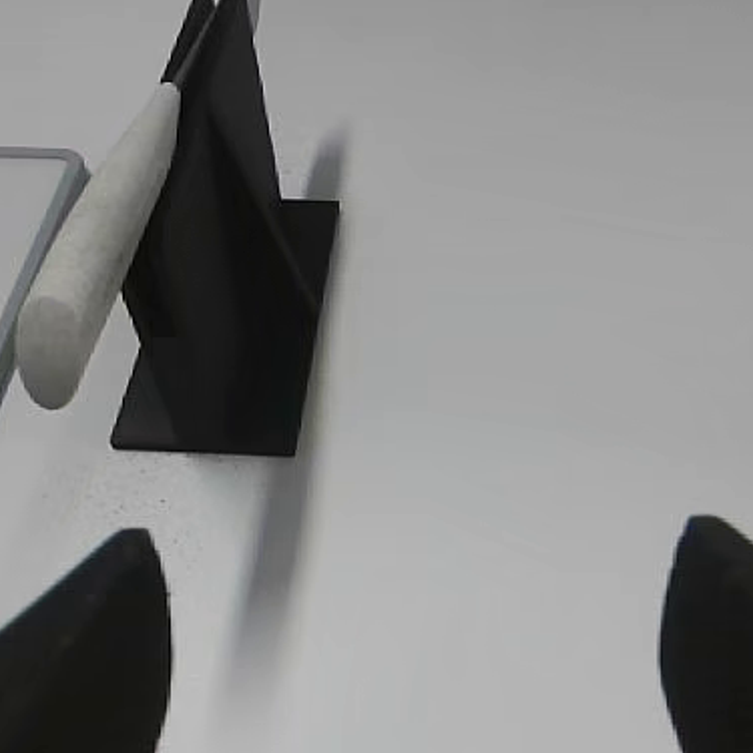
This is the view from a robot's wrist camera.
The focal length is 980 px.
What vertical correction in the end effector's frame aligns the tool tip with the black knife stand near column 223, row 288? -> 5.4 centimetres down
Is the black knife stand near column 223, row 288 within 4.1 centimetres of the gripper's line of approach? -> no
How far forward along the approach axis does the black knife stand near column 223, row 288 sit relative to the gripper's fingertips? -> 29.2 centimetres
